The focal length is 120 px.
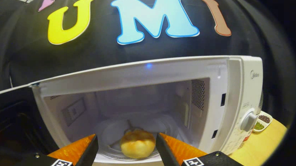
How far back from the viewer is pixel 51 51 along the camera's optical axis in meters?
0.42

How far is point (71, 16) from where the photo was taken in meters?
0.41

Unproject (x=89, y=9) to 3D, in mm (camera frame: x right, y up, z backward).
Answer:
(-264, 436, -412)

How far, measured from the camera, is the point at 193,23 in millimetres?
436

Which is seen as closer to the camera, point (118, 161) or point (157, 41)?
point (118, 161)

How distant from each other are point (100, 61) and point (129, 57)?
122 mm

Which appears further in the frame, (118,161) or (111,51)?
(111,51)

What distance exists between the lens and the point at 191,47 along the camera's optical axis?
45.7 cm

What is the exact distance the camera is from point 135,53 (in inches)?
17.96

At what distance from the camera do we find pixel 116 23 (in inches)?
17.11

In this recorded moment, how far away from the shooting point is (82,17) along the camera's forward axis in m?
0.42

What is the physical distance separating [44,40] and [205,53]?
0.81m

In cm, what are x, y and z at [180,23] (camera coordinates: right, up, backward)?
(15.4, 29.9, -43.5)

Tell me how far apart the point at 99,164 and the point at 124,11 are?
0.62 metres

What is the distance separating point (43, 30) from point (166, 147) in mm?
798

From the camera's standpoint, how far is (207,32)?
17.53 inches
